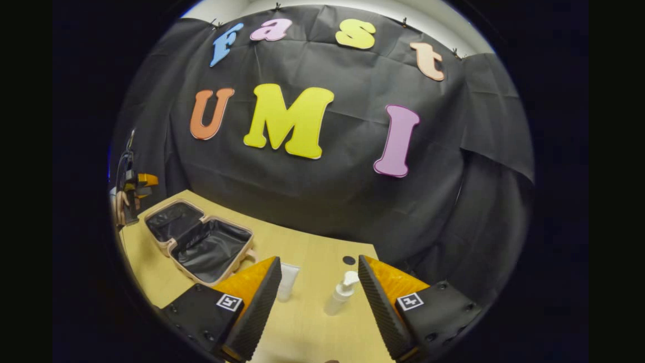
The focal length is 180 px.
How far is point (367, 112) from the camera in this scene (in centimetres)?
61.2

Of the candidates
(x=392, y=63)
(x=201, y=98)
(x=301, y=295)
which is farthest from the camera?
(x=201, y=98)

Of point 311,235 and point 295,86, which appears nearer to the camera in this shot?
point 295,86

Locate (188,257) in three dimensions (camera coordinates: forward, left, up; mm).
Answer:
(392, 445, -288)

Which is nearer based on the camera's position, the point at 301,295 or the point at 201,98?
the point at 301,295

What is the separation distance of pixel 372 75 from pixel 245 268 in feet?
3.165

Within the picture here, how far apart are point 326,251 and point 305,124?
0.587m

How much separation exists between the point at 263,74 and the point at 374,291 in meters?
0.897

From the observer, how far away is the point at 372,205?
2.318 feet

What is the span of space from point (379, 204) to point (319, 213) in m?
0.261

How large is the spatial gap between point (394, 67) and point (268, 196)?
87.6cm

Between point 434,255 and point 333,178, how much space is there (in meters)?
0.745

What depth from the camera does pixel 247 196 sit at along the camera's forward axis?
745 mm

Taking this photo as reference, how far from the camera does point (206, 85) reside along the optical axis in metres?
0.677

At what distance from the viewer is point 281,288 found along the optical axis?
0.338 meters

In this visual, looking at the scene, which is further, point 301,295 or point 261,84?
point 261,84

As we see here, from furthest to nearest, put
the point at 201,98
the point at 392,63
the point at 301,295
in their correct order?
the point at 201,98 → the point at 392,63 → the point at 301,295

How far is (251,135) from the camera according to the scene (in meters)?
0.682

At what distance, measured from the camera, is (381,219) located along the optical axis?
728 mm

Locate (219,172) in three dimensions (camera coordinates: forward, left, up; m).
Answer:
(0.753, 0.511, 0.050)

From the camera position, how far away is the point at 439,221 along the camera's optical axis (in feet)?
2.390

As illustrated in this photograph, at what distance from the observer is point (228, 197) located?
2.549 feet

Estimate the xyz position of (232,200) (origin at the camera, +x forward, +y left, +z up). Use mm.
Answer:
(776, 450, -110)
